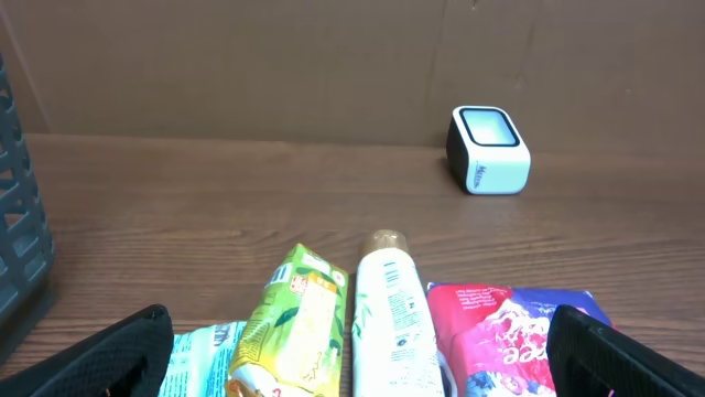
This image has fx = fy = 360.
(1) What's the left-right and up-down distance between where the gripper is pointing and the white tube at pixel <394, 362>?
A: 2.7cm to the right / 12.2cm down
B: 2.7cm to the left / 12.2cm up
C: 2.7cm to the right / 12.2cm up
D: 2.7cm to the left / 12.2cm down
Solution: A
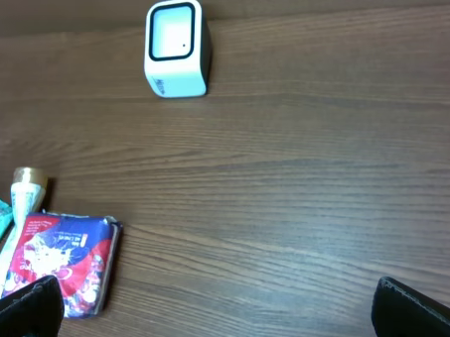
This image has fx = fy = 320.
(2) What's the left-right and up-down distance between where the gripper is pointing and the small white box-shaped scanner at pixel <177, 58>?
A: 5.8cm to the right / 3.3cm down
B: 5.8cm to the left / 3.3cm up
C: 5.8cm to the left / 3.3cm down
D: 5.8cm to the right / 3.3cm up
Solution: B
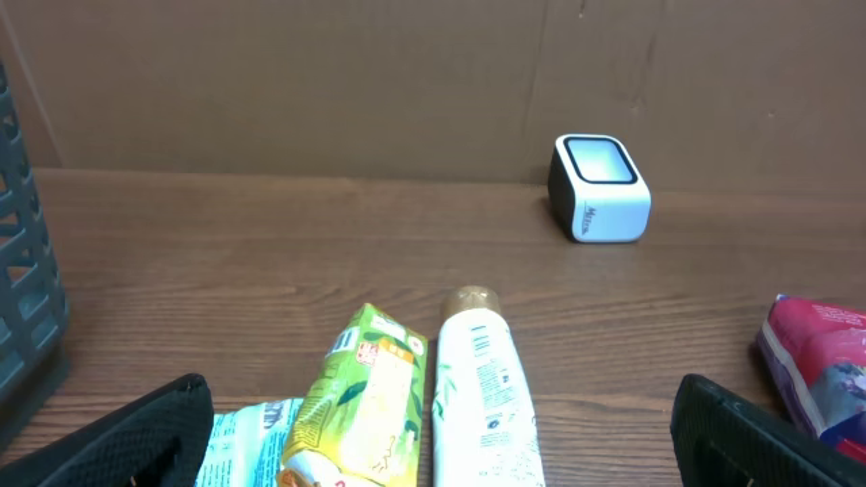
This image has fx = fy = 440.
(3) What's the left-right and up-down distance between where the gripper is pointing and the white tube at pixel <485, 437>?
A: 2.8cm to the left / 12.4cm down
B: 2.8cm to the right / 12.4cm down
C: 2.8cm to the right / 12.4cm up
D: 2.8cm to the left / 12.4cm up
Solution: B
